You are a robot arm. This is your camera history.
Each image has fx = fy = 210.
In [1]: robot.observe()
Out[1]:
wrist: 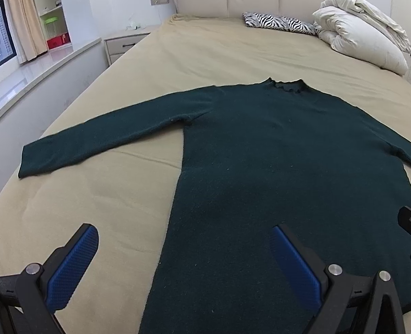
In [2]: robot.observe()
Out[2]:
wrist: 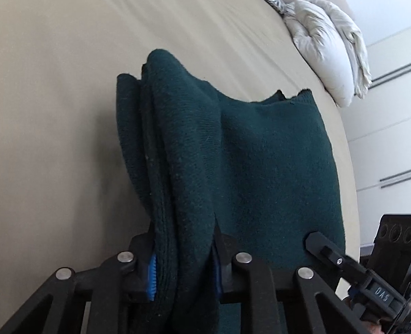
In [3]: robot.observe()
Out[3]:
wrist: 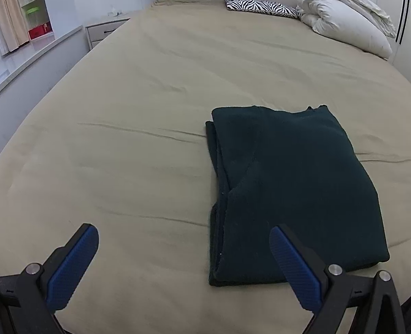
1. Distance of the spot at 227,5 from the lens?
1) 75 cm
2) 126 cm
2
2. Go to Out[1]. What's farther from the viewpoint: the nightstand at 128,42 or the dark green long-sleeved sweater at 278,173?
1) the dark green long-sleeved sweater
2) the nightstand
2
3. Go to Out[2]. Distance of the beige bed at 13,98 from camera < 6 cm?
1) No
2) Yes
1
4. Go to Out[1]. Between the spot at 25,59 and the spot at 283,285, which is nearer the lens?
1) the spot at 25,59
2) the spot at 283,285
2
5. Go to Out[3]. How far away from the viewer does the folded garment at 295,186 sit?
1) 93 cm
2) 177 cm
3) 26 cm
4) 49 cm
3
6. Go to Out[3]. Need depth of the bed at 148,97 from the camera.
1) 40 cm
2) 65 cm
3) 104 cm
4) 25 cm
1
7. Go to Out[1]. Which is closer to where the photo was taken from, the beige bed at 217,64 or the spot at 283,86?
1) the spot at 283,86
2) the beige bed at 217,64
1
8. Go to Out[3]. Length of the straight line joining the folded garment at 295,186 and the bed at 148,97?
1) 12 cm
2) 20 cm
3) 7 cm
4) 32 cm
4
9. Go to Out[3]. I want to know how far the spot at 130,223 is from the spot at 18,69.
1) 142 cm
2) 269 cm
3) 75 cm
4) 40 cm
1
